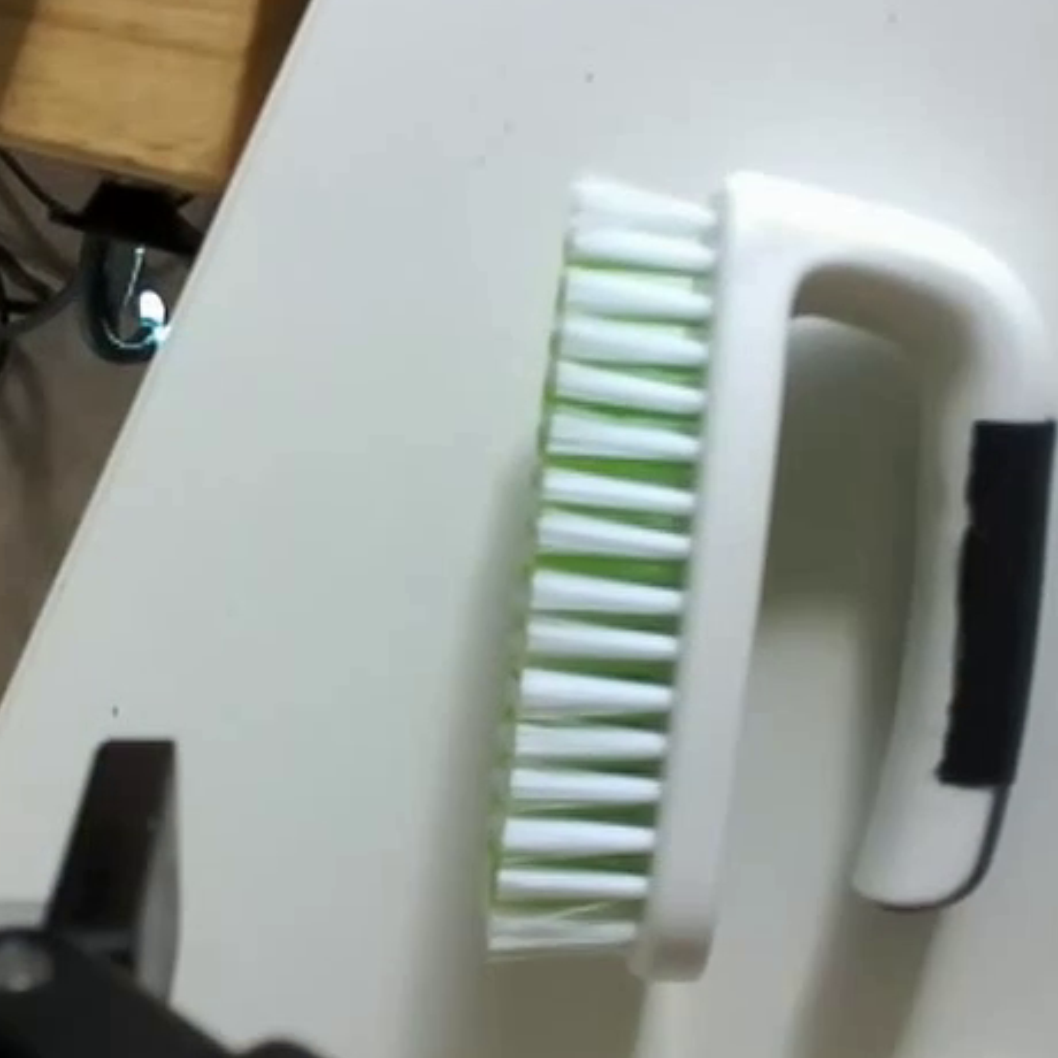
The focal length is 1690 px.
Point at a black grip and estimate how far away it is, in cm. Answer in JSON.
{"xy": [1003, 546], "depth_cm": 21.4}
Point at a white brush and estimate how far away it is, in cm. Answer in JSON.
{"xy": [688, 274], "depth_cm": 21.4}
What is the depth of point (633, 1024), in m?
0.255
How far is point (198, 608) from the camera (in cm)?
26.7
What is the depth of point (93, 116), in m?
0.261
